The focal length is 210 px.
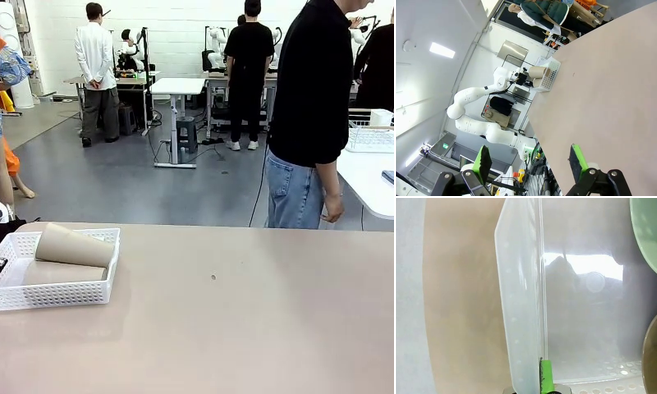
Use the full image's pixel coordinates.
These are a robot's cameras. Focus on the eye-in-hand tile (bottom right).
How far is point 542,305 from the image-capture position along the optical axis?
0.160m

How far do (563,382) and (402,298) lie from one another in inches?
44.29

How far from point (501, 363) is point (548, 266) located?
9.4 centimetres

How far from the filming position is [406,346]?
1081 mm

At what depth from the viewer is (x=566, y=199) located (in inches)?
5.54

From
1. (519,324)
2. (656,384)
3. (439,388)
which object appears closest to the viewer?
(519,324)

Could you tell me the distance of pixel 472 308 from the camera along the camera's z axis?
0.165m

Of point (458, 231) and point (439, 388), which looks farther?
point (439, 388)

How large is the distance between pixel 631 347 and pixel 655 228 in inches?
4.12

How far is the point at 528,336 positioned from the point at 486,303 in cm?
8.1

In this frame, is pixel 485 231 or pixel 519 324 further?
pixel 485 231

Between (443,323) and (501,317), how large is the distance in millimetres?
52

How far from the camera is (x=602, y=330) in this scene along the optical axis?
163 millimetres

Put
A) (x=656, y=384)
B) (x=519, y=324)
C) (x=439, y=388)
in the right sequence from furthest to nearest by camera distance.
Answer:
(x=439, y=388) > (x=656, y=384) > (x=519, y=324)

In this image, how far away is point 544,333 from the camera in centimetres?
16.6

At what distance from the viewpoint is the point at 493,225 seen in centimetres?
14.9

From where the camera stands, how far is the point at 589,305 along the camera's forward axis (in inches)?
6.25

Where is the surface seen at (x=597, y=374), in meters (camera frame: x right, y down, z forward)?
(0.066, 0.071, 0.174)

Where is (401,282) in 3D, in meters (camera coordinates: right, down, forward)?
(-0.695, -0.088, 1.009)

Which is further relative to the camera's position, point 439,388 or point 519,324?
point 439,388

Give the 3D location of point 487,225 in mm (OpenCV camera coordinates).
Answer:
(-29, -54, 149)

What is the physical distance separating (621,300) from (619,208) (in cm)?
7.4

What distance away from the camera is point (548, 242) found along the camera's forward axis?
5.89 inches
